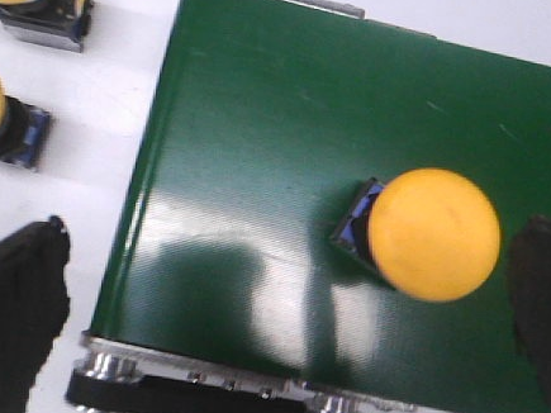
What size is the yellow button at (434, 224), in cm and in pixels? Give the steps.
True span: about 3.8 cm
Opposite edges: (434, 169), (434, 300)
Span in pixels = 300 - 169 = 131 px
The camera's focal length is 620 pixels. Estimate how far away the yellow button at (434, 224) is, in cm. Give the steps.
Distance = focal length * true span / span in pixels = 620 * 3.8 / 131 = 18.0 cm
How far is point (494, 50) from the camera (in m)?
0.347
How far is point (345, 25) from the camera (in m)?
0.265
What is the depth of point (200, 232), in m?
0.243
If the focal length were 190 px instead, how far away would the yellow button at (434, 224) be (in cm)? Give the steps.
Distance = focal length * true span / span in pixels = 190 * 3.8 / 131 = 5.5 cm
